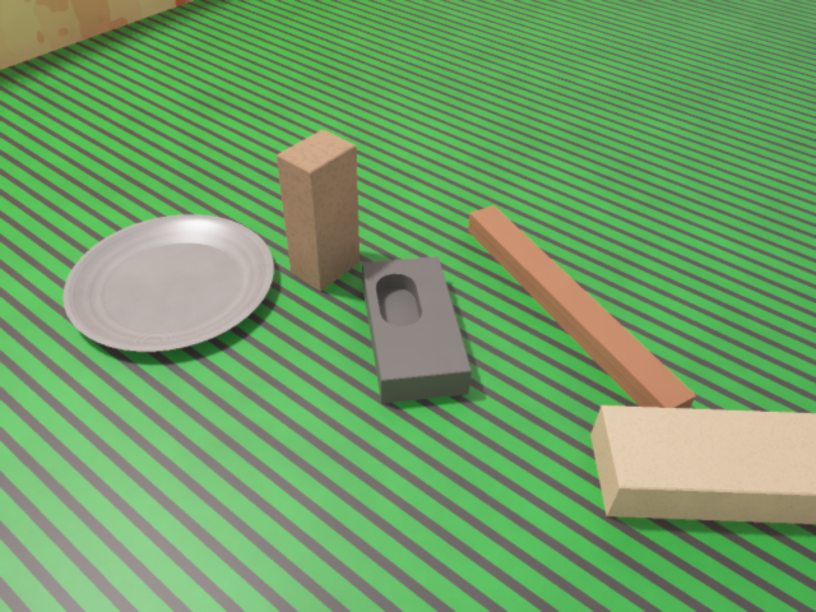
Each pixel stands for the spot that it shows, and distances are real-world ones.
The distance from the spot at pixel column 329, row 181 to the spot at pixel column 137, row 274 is 6.1 in.
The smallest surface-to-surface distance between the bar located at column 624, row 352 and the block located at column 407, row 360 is 1.9 in.
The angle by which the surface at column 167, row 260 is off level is 0°.
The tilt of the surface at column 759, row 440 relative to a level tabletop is 0°.
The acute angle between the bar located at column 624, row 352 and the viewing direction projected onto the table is 31°.
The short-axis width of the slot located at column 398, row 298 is 1.0 in.
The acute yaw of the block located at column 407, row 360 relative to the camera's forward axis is 10°.
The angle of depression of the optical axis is 44°.
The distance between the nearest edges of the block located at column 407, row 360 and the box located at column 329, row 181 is 0.7 in.
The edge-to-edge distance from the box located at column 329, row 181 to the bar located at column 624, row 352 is 3.5 in.
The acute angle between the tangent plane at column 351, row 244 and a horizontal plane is 90°.
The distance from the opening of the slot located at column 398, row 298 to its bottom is 0.5 in.
